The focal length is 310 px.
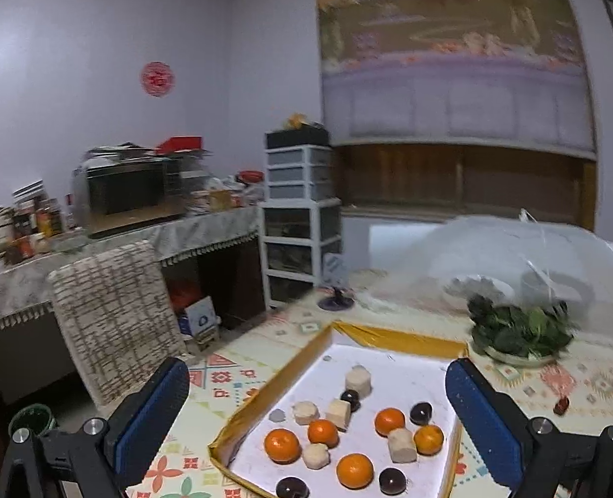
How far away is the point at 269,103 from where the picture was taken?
6.301 feet

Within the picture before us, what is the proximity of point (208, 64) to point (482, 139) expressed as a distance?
1.913m

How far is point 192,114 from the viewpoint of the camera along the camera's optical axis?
1.877 m

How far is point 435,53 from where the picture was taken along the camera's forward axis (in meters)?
1.270

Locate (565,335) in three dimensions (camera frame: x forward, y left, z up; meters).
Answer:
(0.350, -0.422, -0.133)

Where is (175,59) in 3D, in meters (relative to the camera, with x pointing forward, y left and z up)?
(1.677, 0.907, 1.323)

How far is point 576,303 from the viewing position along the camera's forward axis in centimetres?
40.0

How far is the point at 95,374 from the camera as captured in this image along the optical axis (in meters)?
0.700

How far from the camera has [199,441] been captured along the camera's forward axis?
0.293 metres

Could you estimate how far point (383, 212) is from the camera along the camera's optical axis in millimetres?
1707

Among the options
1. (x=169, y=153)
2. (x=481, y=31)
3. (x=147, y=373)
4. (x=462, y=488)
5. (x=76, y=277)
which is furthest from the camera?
(x=169, y=153)

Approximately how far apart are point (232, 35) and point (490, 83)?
1919 millimetres

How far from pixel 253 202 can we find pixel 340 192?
1.734ft

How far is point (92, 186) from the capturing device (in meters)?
0.999

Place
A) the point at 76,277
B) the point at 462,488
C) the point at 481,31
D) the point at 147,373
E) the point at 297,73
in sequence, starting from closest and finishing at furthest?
1. the point at 462,488
2. the point at 76,277
3. the point at 147,373
4. the point at 481,31
5. the point at 297,73

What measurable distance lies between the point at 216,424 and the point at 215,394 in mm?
63

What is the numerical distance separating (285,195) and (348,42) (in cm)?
102.4

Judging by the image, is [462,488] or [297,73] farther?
[297,73]

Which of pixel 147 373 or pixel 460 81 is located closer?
pixel 147 373

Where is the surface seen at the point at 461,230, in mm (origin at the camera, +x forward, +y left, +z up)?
(634, -354, 46)

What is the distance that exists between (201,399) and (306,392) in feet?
0.489

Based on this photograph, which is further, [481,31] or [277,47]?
[277,47]

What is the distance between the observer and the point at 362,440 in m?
0.287
